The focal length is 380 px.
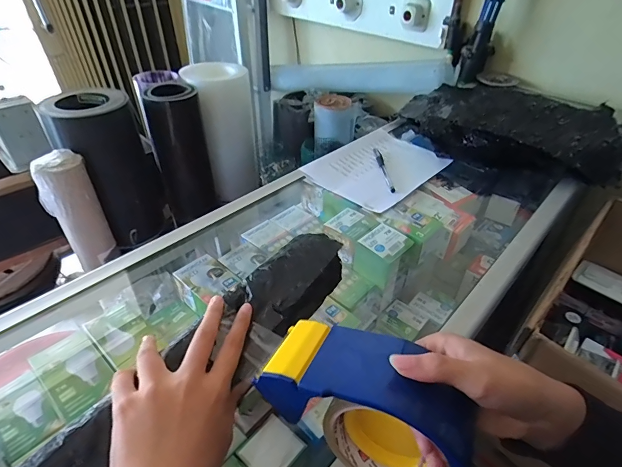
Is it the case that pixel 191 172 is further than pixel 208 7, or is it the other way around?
pixel 208 7

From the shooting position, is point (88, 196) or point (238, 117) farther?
point (238, 117)

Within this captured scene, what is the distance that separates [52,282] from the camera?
168.7cm

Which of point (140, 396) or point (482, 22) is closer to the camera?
point (140, 396)

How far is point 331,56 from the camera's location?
1628mm

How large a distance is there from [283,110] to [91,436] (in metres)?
1.039

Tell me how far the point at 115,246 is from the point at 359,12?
114.0 centimetres

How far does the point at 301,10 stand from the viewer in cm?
149.7

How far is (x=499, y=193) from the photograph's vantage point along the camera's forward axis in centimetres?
74.4

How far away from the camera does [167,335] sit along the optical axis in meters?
0.551

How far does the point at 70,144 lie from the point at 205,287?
2.724 ft

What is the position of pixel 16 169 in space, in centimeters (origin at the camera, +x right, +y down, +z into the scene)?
(-105.1, -22.8, 140.8)

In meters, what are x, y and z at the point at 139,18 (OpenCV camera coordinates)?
(-0.905, -1.135, 2.078)

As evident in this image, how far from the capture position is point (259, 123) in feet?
6.065

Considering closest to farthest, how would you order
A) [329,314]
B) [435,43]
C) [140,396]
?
[140,396] → [329,314] → [435,43]

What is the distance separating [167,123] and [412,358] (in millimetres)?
1213

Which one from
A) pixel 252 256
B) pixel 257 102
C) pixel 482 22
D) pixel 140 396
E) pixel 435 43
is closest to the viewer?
pixel 140 396

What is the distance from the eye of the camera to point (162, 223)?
1377 mm

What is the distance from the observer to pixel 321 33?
1565mm

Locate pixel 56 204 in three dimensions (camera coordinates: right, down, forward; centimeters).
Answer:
(-69.0, -7.8, 106.5)

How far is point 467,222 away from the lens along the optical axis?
57.8cm

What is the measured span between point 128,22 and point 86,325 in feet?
6.856

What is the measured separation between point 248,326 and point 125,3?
7.486 ft
